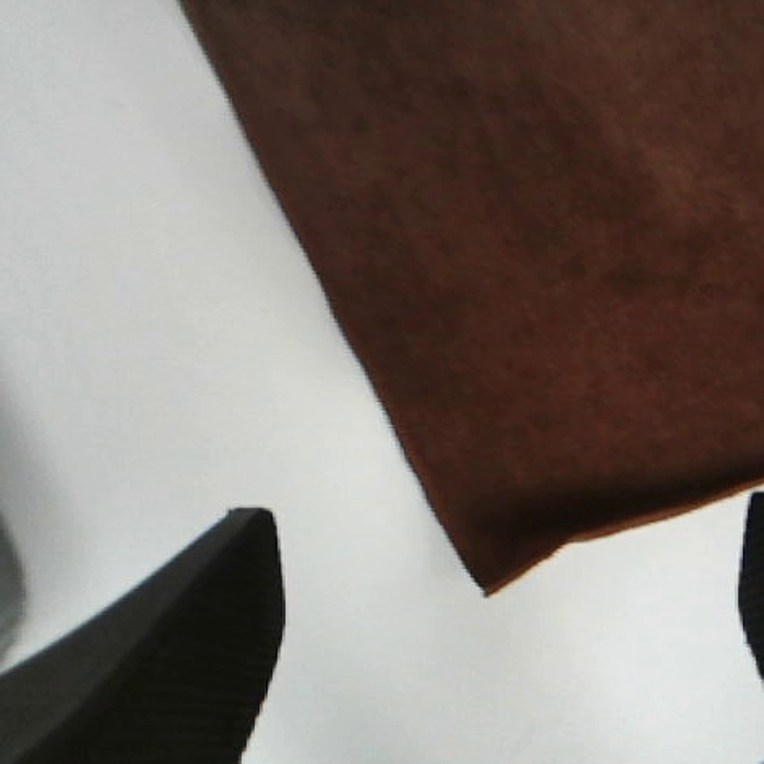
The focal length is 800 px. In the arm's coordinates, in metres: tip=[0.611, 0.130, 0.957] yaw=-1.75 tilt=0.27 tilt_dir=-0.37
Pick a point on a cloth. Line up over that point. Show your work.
Cloth: pixel (652, 252)
Where the gripper would land: (465, 369)
Gap right in the image ≈ 0.079 m
Gap up in the image ≈ 0.052 m
Image right, in the arm's axes = (cos(yaw), sin(yaw)) = (cos(-1.75), sin(-1.75)) = (-0.178, -0.984)
Image up, in the arm's axes = (-sin(yaw), cos(yaw)) = (0.984, -0.178)
Move = gap right × image right + gap up × image up = 0.079 × (-0.178, -0.984) + 0.052 × (0.984, -0.178) = (0.037, -0.087) m
New position = tip + move = (0.611, 0.130) + (0.037, -0.087) = (0.648, 0.043) m
Distance to move = √(0.037² + (-0.087)²) = 0.095 m
Already lined up (within 0.02 m)? 0.095 ≥ 0.02, so no
